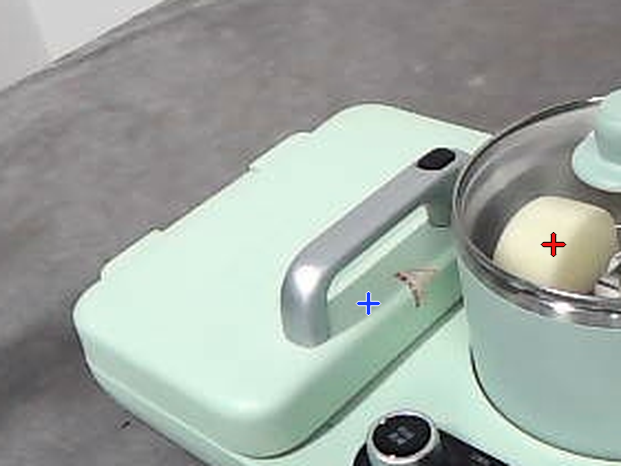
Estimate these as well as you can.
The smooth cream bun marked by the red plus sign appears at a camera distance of 45.0cm.
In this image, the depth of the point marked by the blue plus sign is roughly 49.1cm.
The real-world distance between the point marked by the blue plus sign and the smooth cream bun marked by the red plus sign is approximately 9.6cm.
